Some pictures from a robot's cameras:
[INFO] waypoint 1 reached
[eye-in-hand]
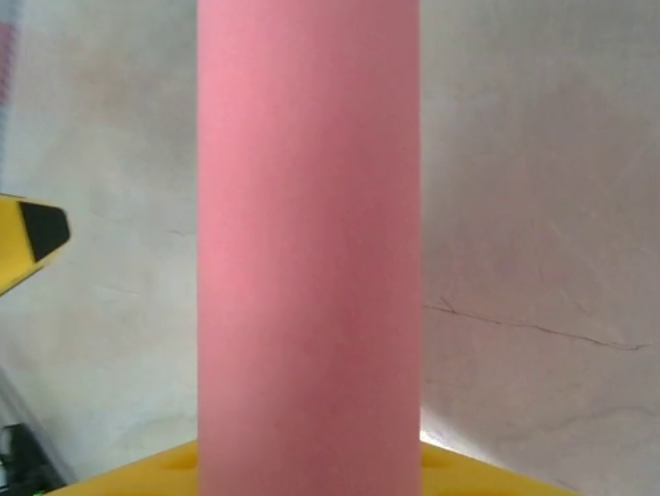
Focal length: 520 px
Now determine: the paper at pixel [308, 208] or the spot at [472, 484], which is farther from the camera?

The spot at [472, 484]

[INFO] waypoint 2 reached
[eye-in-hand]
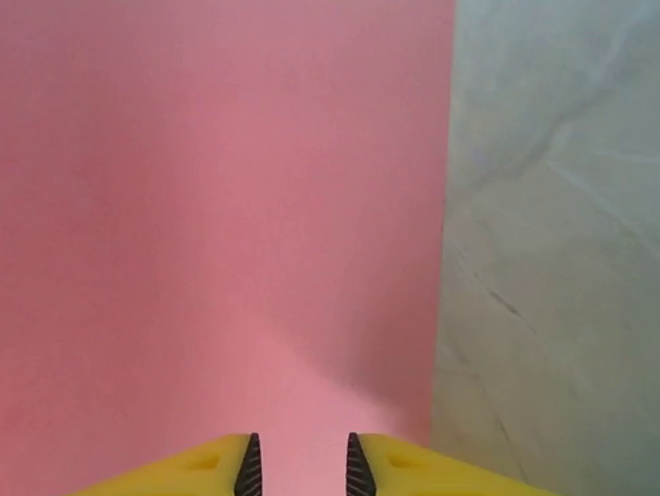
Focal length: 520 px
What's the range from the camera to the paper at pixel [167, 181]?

~9.9 centimeters

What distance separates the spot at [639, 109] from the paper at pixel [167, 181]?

~7.6 centimeters

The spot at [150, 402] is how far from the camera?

~10.7 centimeters

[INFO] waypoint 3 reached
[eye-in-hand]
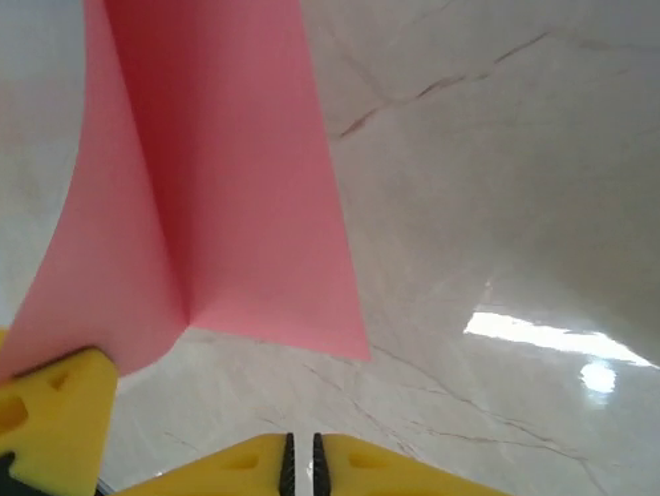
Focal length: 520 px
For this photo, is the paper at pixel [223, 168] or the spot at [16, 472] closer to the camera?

The spot at [16, 472]

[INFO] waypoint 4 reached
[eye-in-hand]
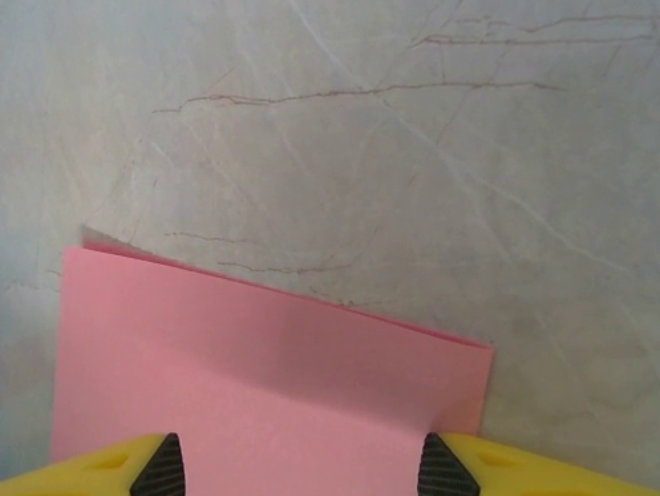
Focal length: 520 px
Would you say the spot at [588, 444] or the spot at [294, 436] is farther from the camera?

The spot at [294, 436]

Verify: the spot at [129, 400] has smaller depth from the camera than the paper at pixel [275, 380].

No

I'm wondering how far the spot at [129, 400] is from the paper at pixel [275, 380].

~4.4 centimeters

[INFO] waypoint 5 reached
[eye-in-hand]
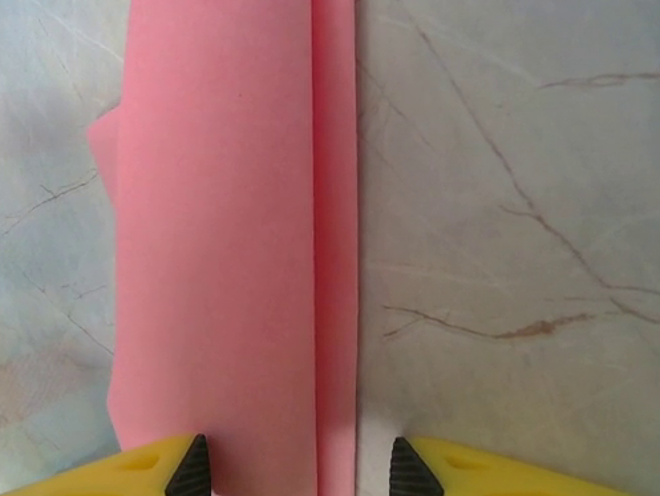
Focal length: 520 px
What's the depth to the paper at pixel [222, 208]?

~8.7 centimeters

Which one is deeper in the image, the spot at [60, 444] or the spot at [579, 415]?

The spot at [60, 444]

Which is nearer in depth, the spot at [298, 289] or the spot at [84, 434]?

The spot at [298, 289]

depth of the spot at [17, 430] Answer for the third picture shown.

~11.8 centimeters

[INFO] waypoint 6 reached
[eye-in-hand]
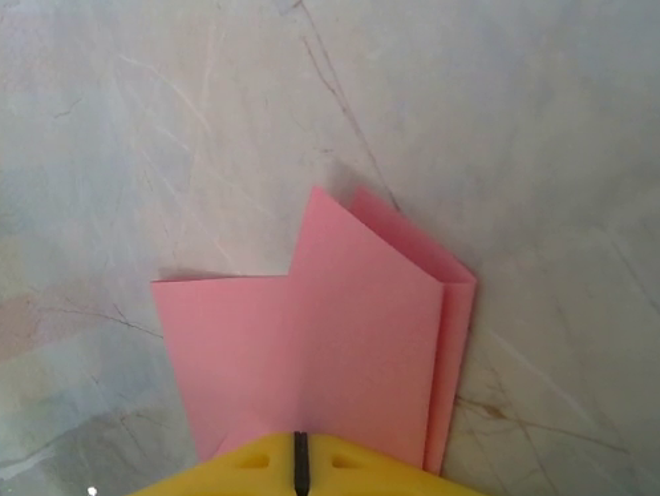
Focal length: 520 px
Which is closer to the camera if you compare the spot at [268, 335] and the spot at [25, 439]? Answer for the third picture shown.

The spot at [25, 439]

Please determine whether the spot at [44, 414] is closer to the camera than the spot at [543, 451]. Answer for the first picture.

No

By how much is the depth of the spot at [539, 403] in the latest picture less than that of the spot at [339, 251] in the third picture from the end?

3.1 centimeters

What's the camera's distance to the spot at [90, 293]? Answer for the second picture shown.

~10.6 centimeters

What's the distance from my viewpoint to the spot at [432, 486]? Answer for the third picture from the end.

~8.7 centimeters

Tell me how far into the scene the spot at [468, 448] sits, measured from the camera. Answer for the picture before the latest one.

~8.1 centimeters

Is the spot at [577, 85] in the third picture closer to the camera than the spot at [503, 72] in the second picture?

No

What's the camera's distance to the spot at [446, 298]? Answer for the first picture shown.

~20.3 centimeters

